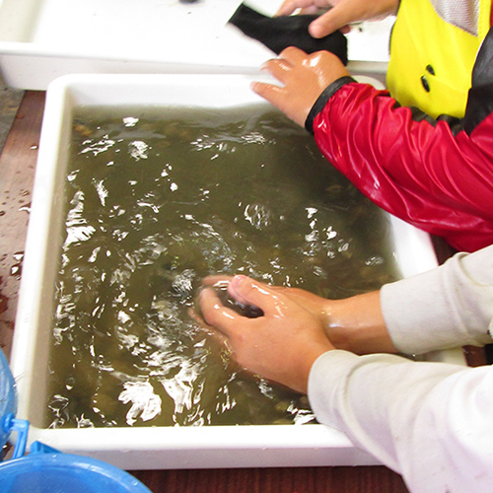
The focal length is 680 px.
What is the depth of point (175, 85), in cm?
90.8
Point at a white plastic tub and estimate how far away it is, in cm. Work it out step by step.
Pixel: (42, 303)
Edge pixels: (54, 82), (232, 464)
Size in pixels = sqrt((232 - 54)^2 + (464 - 82)^2) = 421 px
Actual size ≈ 40.7 cm
Distance = focal length * actual size / size in pixels = 680 * 40.7 / 421 = 65.7 cm
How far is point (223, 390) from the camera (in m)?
0.685
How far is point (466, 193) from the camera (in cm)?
73.4
